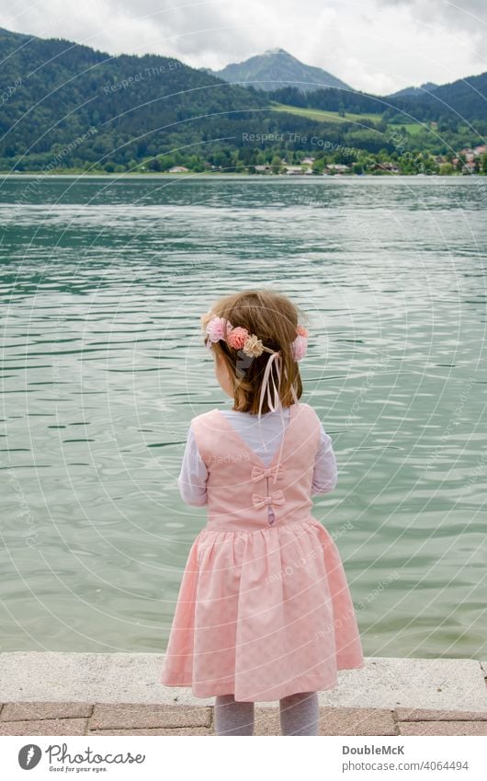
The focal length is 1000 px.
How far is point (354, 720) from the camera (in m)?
3.539
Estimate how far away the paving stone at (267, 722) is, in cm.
353.5
